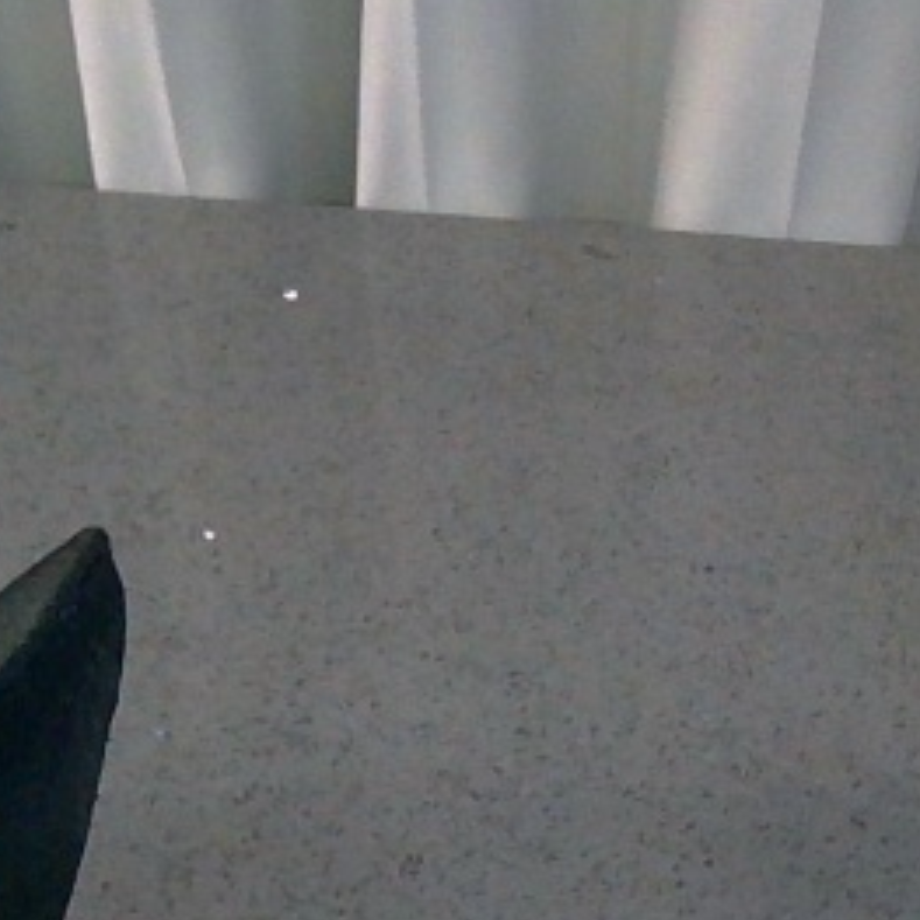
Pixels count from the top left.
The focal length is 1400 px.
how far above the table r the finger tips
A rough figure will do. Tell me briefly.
I'd estimate 0.25 m.
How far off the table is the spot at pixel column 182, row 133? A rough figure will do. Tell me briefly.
Its height is 0.05 m.
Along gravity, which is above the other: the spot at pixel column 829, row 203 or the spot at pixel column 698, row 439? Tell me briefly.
The spot at pixel column 829, row 203 is higher.
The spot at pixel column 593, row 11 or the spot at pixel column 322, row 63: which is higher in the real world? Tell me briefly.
It's the spot at pixel column 593, row 11.
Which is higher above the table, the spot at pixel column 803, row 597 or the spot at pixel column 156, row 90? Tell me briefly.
The spot at pixel column 156, row 90 is higher.
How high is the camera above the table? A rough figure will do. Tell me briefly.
The camera is at 0.32 m.
